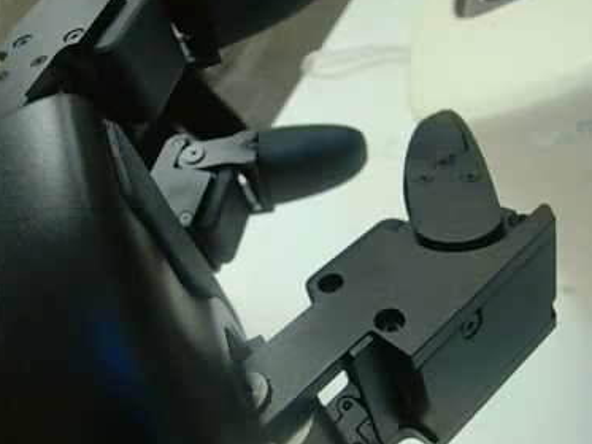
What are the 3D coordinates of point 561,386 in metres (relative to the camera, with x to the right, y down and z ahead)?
(0.134, 0.084, 0.252)

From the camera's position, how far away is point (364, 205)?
41.1cm

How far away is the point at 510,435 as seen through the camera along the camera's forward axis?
256 mm

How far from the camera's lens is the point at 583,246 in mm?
207

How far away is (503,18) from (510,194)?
63 millimetres

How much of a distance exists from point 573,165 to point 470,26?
6.2cm

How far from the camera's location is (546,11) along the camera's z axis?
6.17 inches

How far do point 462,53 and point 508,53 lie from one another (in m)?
0.018

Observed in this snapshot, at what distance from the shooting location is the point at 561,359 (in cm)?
25.8

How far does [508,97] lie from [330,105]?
1.253ft

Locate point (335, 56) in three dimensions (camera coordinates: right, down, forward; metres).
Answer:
(0.046, -0.197, 0.565)

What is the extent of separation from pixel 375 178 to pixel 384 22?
210mm

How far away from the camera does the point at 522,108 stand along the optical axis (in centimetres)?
15.1

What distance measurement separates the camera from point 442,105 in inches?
6.68

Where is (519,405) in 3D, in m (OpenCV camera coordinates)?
(0.118, 0.097, 0.260)

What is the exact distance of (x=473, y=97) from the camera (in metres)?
0.162

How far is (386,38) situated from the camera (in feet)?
1.664
